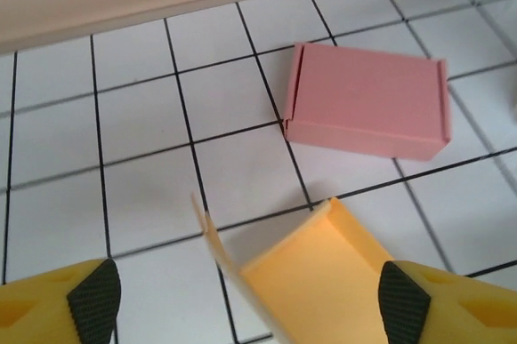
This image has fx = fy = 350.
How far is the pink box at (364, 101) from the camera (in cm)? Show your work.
Physical span ≈ 15.6 cm
Endpoints: (288, 91), (449, 113)
Span in the image = sqrt((449 - 288)^2 + (113 - 91)^2) = 162 px
Distance from the camera = focal length * physical span / span in the image = 350 * 15.6 / 162 = 33.7 cm
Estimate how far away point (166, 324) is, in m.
0.305
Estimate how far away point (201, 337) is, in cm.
29.9
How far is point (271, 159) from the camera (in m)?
0.371
